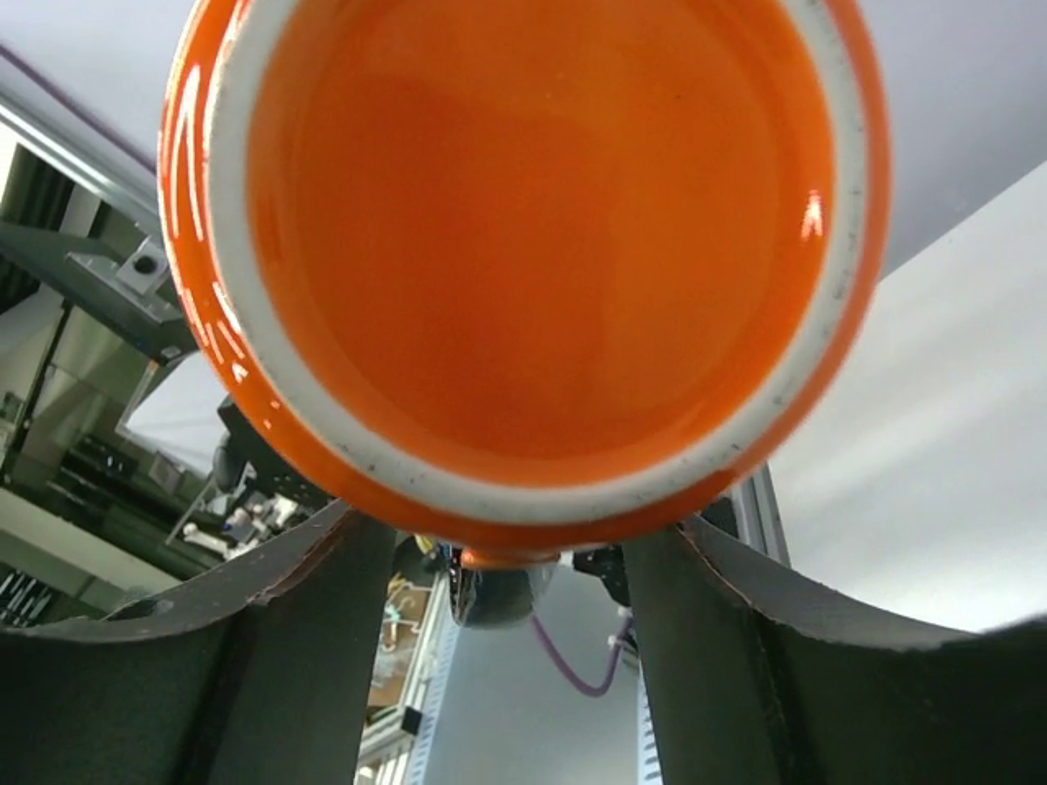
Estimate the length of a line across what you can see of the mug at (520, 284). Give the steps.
Physical span ~ 7.5 cm
Edge pixels: (177, 284), (872, 284)
Apparent span = 872 - 177 = 695 px
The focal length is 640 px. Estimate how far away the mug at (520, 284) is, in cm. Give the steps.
Depth = focal length * physical span / apparent span = 640 * 7.5 / 695 = 6.9 cm
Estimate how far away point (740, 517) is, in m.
0.554
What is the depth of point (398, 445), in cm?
7.0
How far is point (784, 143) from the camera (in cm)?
7.1
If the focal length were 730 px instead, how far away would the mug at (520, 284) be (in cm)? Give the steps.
Depth = focal length * physical span / apparent span = 730 * 7.5 / 695 = 7.9 cm
